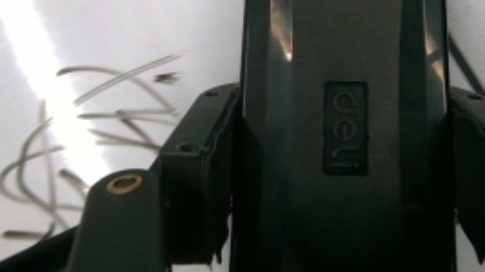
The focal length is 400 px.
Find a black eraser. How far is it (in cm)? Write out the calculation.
Position in the image: (346, 91)
Endpoints: (242, 91), (445, 91)
Apparent size = 445 - 242 = 203 px
Actual size ~ 4.1 cm
Distance from the camera = focal length * actual size / apparent size = 400 * 4.1 / 203 = 8.1 cm
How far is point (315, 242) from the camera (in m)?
0.073
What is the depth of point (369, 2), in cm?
8.3
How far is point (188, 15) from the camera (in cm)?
12.1
